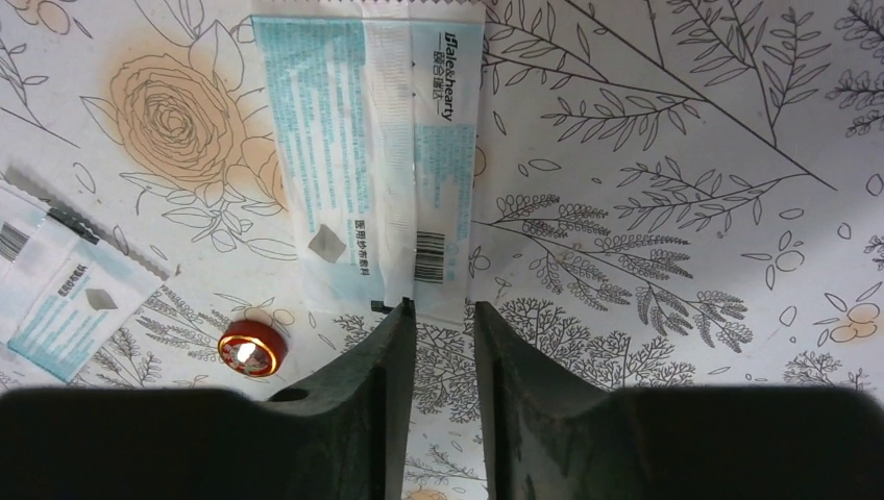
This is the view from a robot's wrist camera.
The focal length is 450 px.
The packet at (372, 63) sits 7.8 cm from the gripper's fingertips.
Measured against the claw, the small red cap lies left.
